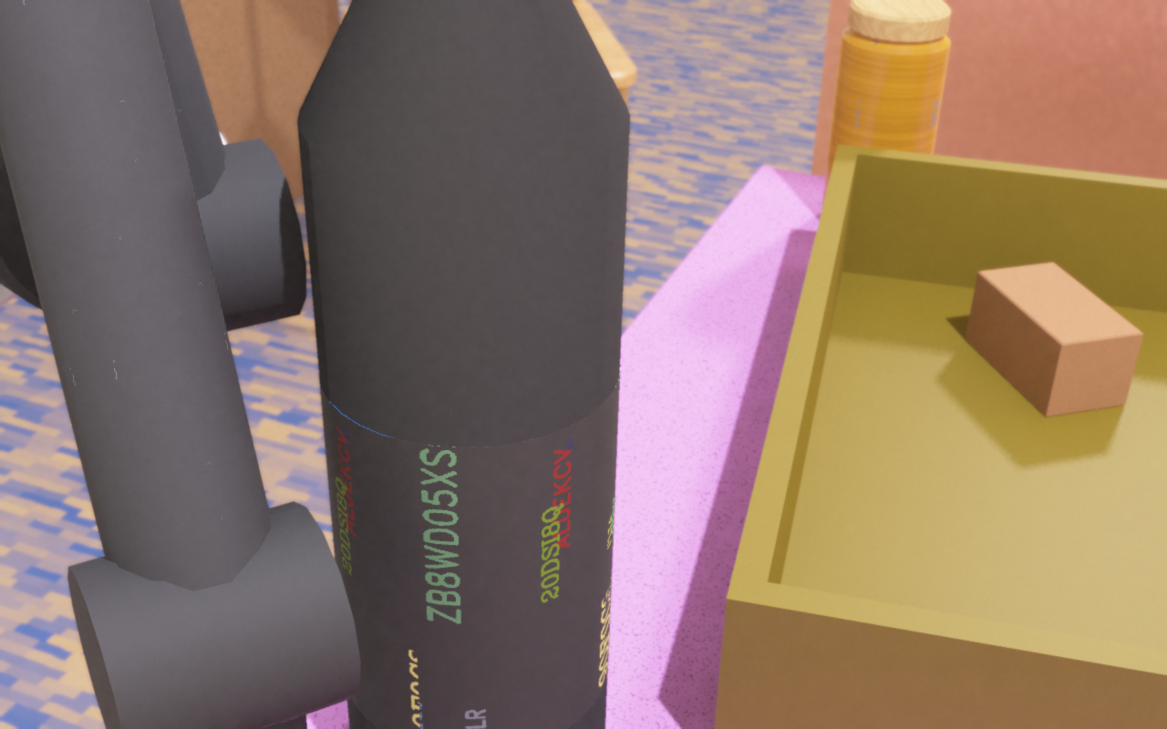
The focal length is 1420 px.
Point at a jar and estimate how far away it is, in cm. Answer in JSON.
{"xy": [890, 77], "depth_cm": 79.8}
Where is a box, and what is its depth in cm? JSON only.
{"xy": [1053, 339], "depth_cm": 66.7}
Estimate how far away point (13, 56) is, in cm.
32.2
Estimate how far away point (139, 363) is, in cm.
33.1
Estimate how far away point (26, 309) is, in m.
2.456
